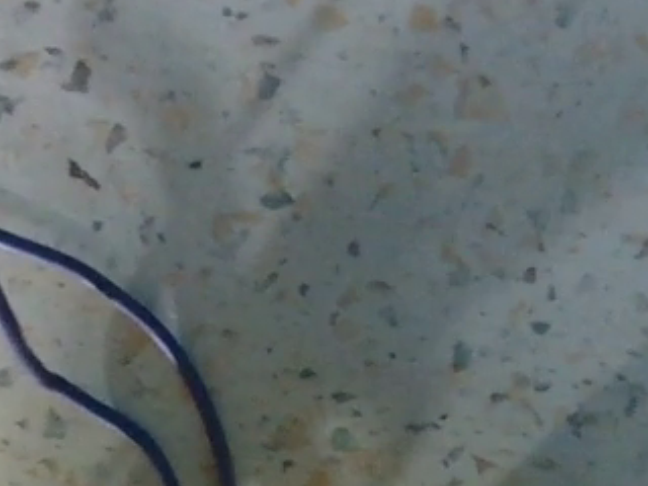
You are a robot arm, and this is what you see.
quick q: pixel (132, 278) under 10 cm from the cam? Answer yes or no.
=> Yes.
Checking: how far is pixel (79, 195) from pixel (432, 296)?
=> ~4.0 cm.
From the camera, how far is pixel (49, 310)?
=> ~8.5 cm.
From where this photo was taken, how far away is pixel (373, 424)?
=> ~8.9 cm.
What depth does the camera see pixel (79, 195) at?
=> ~8.4 cm.
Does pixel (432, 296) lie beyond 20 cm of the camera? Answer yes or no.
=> No.
